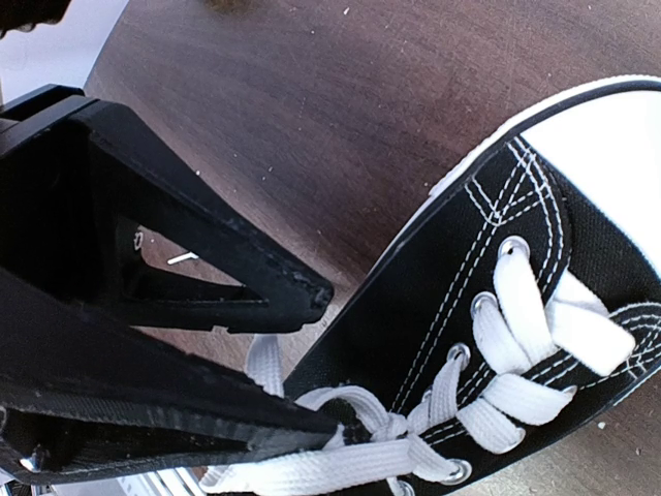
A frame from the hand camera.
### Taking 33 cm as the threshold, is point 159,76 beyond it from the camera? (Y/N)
N

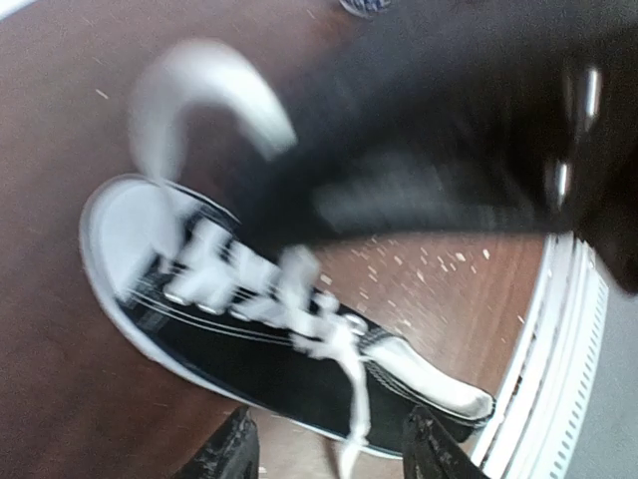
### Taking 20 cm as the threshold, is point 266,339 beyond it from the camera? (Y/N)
N

